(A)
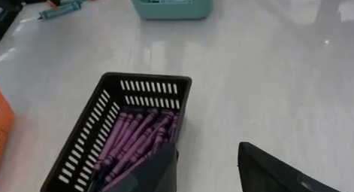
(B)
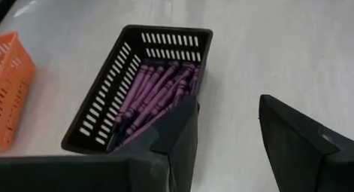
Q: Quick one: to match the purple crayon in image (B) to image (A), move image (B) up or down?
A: down
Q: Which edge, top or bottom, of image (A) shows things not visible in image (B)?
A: top
